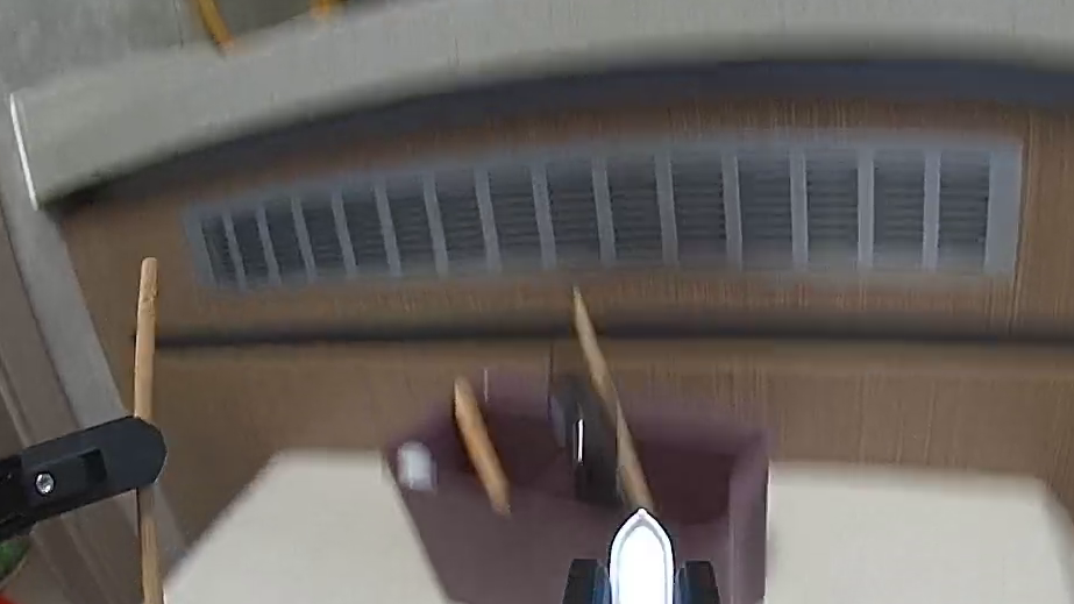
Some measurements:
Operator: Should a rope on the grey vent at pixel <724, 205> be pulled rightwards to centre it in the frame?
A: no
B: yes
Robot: A
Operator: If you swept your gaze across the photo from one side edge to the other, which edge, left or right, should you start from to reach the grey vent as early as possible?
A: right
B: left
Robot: A
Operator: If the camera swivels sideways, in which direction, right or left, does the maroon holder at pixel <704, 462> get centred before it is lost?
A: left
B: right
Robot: B
